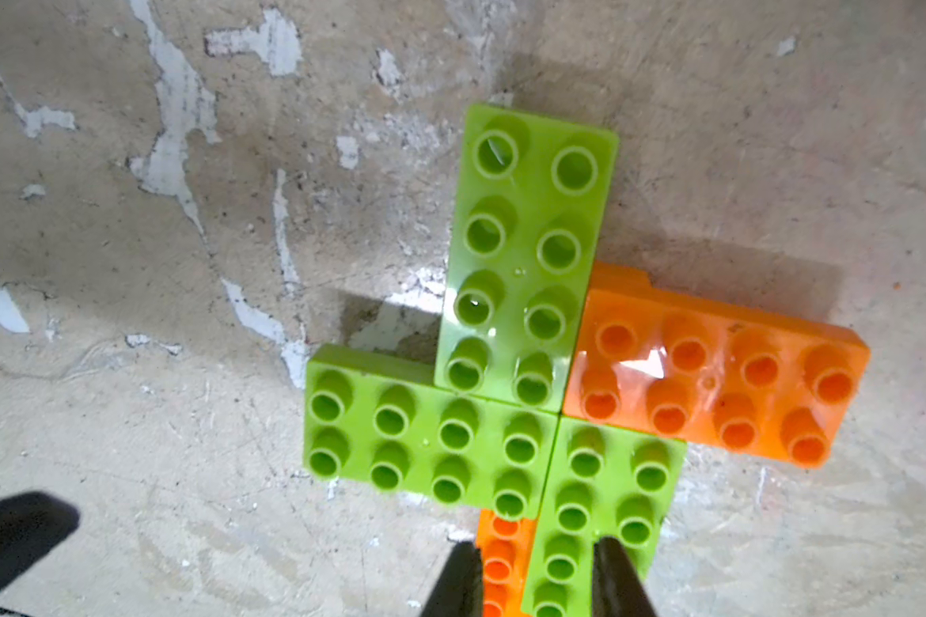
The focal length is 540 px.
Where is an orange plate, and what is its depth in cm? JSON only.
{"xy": [690, 369], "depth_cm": 11.9}
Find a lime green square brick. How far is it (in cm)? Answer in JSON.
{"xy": [395, 435], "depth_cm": 13.1}
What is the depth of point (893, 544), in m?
0.157
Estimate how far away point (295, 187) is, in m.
0.138
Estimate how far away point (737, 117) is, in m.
0.123
